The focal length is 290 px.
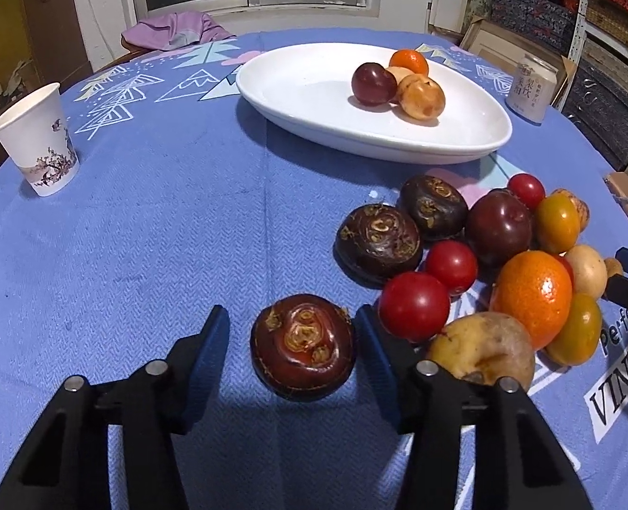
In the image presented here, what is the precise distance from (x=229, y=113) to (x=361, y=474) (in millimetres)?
277

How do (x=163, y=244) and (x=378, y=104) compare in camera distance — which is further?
(x=378, y=104)

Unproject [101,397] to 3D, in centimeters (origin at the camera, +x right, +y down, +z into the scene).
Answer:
(-5.9, 4.2, 5.9)

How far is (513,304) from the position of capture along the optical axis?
0.100 m

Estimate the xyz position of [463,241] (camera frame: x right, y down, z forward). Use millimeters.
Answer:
(84, -7, 149)

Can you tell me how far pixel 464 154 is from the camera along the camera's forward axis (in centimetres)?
15.7

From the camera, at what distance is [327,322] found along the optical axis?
10.7cm

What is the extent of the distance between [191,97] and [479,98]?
0.312 m

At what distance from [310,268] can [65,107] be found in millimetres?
465

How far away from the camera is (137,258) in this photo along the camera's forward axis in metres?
0.140

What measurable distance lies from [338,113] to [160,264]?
0.602 ft

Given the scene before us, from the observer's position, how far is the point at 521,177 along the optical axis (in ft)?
0.543

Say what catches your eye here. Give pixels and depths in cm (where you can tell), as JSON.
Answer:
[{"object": "cherry tomatoes", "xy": [414, 305], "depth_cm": 10.7}, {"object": "water chestnut", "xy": [303, 347]}, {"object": "orange", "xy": [532, 293], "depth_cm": 9.4}, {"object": "white oval dish", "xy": [309, 117]}, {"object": "paper cup", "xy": [37, 139]}, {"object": "woven blue tablecloth", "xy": [163, 231], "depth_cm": 15.2}]

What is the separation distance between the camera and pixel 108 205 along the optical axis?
0.164 m

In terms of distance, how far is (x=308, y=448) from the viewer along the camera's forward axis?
0.312 feet

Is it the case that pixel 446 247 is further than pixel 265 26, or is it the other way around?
pixel 265 26

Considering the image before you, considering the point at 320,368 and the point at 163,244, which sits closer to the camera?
the point at 320,368

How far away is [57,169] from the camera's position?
0.163 meters
